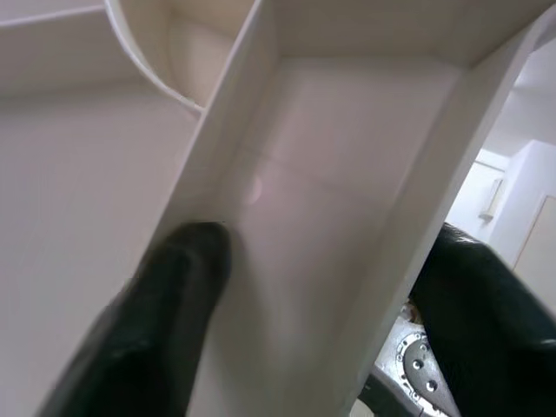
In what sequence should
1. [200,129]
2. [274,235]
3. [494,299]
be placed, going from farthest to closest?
[274,235], [200,129], [494,299]

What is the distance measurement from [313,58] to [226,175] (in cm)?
4.5

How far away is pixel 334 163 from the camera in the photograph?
0.10 meters

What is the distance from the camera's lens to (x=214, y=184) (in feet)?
0.35

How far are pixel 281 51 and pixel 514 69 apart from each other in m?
0.06

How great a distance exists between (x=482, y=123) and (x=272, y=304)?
0.07 metres

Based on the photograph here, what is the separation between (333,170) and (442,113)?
0.03 meters

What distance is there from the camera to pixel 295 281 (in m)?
0.10

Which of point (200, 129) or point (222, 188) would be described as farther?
point (222, 188)

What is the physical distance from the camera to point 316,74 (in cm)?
10.8

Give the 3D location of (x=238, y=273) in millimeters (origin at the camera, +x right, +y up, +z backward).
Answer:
(-13, -20, -107)

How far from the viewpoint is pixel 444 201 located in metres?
0.07

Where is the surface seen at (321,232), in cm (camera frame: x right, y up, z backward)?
(1.1, -0.7, -10.3)

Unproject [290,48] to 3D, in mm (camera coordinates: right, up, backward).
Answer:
(3, 49, -107)

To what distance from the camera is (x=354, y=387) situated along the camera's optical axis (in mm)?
72

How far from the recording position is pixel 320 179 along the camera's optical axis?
4.16 inches

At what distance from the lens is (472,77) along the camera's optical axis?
9.1cm

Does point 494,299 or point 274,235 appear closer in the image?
point 494,299

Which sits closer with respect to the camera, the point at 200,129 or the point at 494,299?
the point at 494,299

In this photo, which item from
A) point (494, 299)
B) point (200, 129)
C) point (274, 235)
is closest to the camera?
point (494, 299)

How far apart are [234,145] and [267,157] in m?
0.01

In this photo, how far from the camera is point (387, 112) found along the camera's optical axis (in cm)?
10.3

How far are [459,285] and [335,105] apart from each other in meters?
0.06
